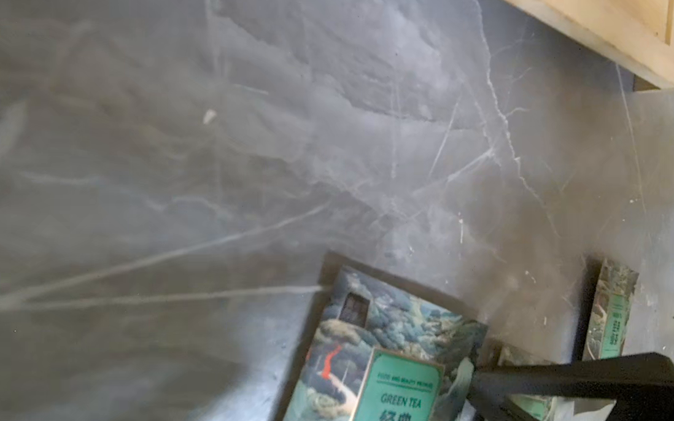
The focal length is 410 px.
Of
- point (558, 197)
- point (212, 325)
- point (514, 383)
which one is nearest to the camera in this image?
point (212, 325)

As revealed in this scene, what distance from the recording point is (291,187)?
0.113m

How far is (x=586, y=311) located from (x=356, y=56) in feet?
0.694

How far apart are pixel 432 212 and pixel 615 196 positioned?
7.00 inches

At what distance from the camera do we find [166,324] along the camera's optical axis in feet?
0.324

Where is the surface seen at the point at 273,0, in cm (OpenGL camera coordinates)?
(-1.4, 4.8, -10.5)

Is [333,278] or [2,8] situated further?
[333,278]

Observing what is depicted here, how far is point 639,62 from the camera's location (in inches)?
7.28

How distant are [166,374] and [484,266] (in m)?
0.120

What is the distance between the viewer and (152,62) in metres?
0.093

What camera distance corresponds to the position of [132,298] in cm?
9.5

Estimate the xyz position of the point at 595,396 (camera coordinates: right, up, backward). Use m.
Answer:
(0.097, -0.066, -0.139)

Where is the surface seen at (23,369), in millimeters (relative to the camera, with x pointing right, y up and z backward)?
(-56, -28, -86)

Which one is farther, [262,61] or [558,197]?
[558,197]

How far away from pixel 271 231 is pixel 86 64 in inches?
1.93

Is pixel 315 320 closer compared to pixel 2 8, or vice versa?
pixel 2 8

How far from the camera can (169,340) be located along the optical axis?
99mm

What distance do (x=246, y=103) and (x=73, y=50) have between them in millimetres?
33

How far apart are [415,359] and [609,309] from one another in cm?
16.9

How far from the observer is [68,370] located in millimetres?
90

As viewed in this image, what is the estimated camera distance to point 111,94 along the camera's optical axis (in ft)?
0.293

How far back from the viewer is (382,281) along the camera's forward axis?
134 millimetres

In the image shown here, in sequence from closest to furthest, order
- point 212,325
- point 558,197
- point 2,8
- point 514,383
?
point 2,8
point 212,325
point 514,383
point 558,197
